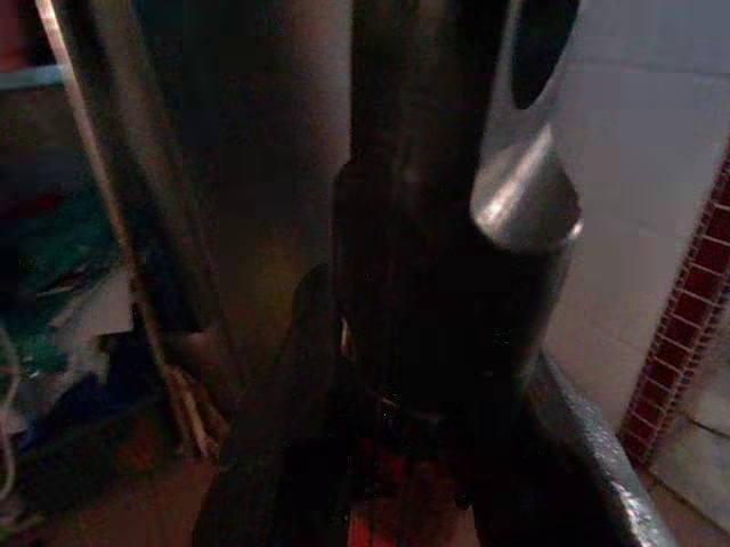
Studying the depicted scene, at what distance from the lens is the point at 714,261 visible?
2.149ft

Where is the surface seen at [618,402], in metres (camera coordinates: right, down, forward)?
(0.476, 0.248, 0.888)

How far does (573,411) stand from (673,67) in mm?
728

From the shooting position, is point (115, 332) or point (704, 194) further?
point (115, 332)

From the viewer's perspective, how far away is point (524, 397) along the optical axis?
63mm

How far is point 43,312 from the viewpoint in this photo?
76.8 centimetres

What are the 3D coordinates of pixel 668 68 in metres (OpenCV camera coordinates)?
(0.399, -0.272, 0.620)

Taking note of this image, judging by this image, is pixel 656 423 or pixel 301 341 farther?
pixel 656 423

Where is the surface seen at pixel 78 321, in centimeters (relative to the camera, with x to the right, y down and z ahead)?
(-48.3, 8.1, 77.4)

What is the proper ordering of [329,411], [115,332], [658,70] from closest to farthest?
[329,411], [658,70], [115,332]

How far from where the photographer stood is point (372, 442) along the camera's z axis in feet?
0.22

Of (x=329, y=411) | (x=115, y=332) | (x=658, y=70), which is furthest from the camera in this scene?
(x=115, y=332)

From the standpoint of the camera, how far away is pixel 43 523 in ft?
2.85

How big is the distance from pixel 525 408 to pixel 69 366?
0.89 metres

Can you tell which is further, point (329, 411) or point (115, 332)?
point (115, 332)

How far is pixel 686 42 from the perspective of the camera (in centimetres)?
59.5

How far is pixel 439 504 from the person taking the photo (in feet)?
0.24

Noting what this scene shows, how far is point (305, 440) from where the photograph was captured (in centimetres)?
5.9

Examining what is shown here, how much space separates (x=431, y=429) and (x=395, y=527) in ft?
0.09

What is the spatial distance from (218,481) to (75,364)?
86.7cm

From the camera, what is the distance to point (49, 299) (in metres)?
0.79

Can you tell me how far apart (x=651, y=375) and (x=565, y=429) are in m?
0.89

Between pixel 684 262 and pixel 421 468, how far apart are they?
777mm
